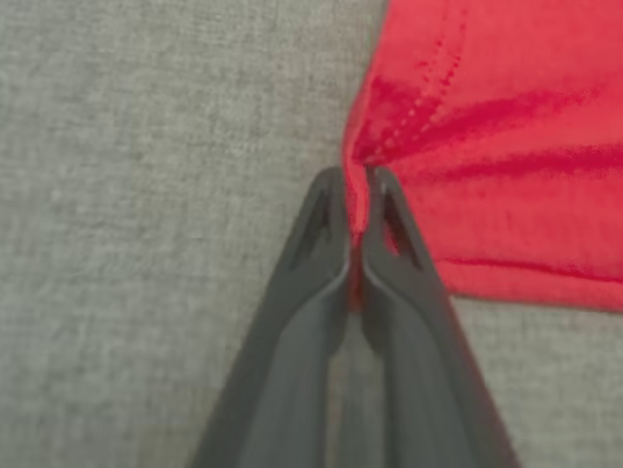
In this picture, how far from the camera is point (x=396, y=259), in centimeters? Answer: It's roughly 8.4 centimeters from the lens.
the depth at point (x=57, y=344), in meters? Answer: I'd say 0.086 meters.
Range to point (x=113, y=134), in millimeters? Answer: Looks like 99 millimeters.
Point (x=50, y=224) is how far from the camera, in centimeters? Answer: The depth is 9.2 centimeters.
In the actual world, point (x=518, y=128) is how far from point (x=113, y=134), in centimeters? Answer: About 7.7 centimeters.
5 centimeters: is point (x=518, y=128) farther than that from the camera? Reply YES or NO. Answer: YES
